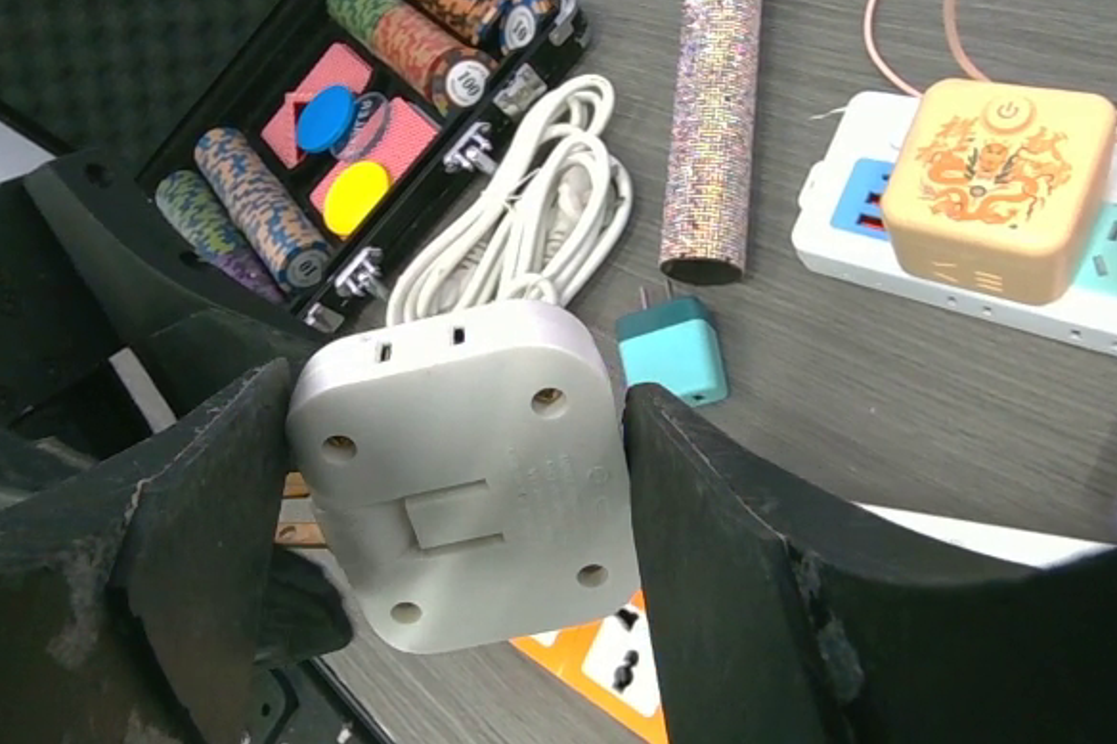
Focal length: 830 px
Ranking the small teal plug at <670, 352> and the short white power strip at <456, 435> by distance from the camera, which comes out farther? Answer: small teal plug
What's the 3D distance the short white power strip at <456, 435> to the small teal plug at <670, 352>? I need it in inches. Round it. Digits only. Answer: 10
In the real world, how wide is the short white power strip at <456, 435>? I need it in inches. Round it. Digits only. Answer: 2
